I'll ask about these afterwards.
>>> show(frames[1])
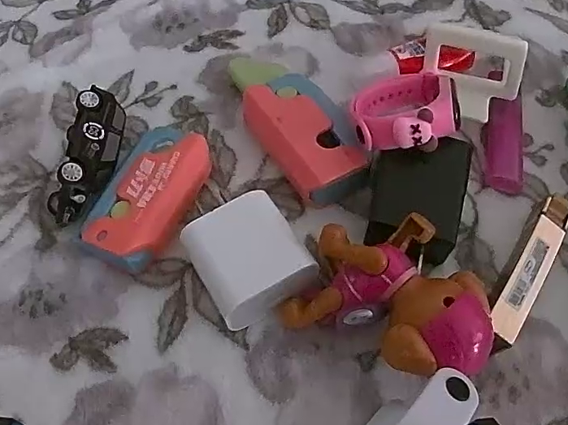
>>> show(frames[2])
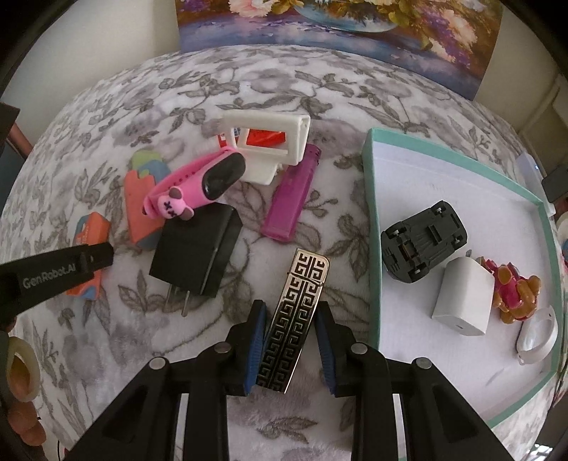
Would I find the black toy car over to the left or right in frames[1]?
left
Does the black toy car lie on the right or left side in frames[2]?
right
